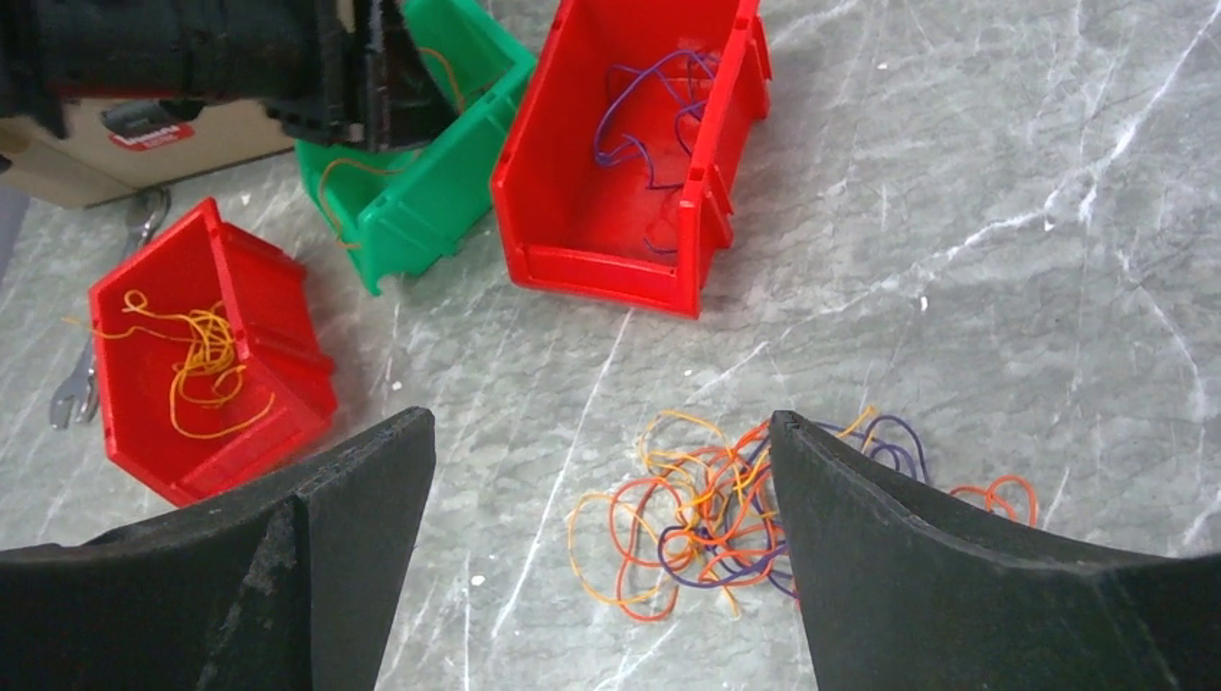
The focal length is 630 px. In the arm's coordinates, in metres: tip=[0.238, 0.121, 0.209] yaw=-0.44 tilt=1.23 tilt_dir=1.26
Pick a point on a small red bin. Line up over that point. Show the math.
Small red bin: pixel (189, 267)
Going straight down, the gripper lands at: (749, 497)
Error right in the picture: about -0.386 m
Error up in the picture: about 0.171 m
Picture right, in the arm's axes = (cos(yaw), sin(yaw)) = (cos(-0.44), sin(-0.44)) = (0.905, -0.426)
Picture up, in the arm's axes = (-sin(yaw), cos(yaw)) = (0.426, 0.905)
Move = error right * picture right + error up * picture up = -0.386 * (0.905, -0.426) + 0.171 * (0.426, 0.905) = (-0.276, 0.319) m
Goal = tip + move = (0.238, 0.121) + (-0.276, 0.319) = (-0.038, 0.440) m
Distance to move = sqrt((-0.276)^2 + 0.319^2) = 0.422 m
Lined up to begin with (within 0.02 m)? 0.422 >= 0.02, so no
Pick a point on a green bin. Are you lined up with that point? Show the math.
Green bin: pixel (409, 200)
Going straight down, the gripper lands at: (749, 497)
Error right in the picture: about -0.181 m
Error up in the picture: about 0.177 m
Picture right, in the arm's axes = (cos(yaw), sin(yaw)) = (cos(-0.44), sin(-0.44)) = (0.905, -0.426)
Picture up, in the arm's axes = (-sin(yaw), cos(yaw)) = (0.426, 0.905)
Move = error right * picture right + error up * picture up = -0.181 * (0.905, -0.426) + 0.177 * (0.426, 0.905) = (-0.088, 0.237) m
Goal = tip + move = (0.238, 0.121) + (-0.088, 0.237) = (0.150, 0.358) m
Distance to move = sqrt((-0.088)^2 + 0.237^2) = 0.253 m
Lined up (within 0.02 m)? 0.253 >= 0.02, so no
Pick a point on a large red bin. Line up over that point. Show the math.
Large red bin: pixel (586, 223)
Going straight down, the gripper lands at: (749, 497)
Error right in the picture: about -0.092 m
Error up in the picture: about 0.177 m
Picture right, in the arm's axes = (cos(yaw), sin(yaw)) = (cos(-0.44), sin(-0.44)) = (0.905, -0.426)
Picture up, in the arm's axes = (-sin(yaw), cos(yaw)) = (0.426, 0.905)
Move = error right * picture right + error up * picture up = -0.092 * (0.905, -0.426) + 0.177 * (0.426, 0.905) = (-0.008, 0.199) m
Goal = tip + move = (0.238, 0.121) + (-0.008, 0.199) = (0.230, 0.320) m
Distance to move = sqrt((-0.008)^2 + 0.199^2) = 0.199 m
Lined up to begin with (within 0.02 m)? 0.199 >= 0.02, so no
